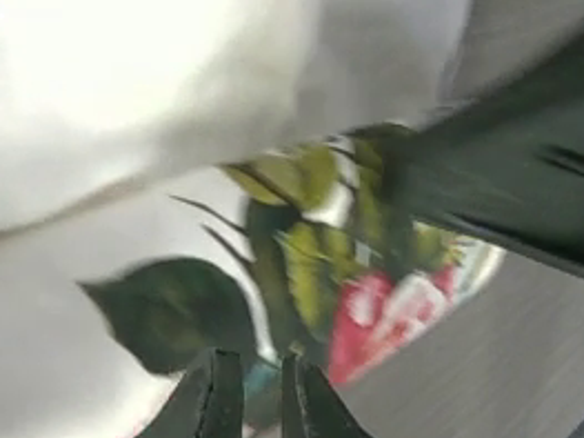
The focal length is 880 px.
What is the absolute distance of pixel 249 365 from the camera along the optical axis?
0.189 m

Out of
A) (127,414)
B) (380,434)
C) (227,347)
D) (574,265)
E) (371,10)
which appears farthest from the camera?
(380,434)

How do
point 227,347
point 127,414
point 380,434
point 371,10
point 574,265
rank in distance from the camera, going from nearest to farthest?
point 127,414
point 227,347
point 574,265
point 371,10
point 380,434

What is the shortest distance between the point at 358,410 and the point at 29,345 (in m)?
0.231

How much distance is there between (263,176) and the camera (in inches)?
7.97

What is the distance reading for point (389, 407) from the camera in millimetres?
385

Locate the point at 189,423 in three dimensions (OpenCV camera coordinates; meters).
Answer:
(-0.012, 0.025, 0.104)

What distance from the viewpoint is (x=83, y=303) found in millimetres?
160

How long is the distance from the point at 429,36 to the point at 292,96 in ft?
0.250

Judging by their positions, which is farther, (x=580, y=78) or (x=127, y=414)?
(x=580, y=78)

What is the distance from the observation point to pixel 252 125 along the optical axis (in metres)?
0.226

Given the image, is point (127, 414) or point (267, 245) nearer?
point (127, 414)

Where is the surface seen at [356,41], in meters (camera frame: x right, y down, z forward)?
(0.018, -0.051, 0.255)

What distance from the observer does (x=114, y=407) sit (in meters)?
0.159

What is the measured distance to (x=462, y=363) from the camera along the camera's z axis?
442mm

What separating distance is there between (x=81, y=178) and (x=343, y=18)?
10.1 centimetres

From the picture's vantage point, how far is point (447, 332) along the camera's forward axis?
1.343 ft

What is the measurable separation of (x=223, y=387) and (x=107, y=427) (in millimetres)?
47

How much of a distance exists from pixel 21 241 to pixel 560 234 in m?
0.127

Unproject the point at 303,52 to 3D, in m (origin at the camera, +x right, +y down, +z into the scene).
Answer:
(0.003, -0.044, 0.234)

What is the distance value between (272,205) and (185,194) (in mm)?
22

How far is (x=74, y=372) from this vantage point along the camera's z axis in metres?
0.155
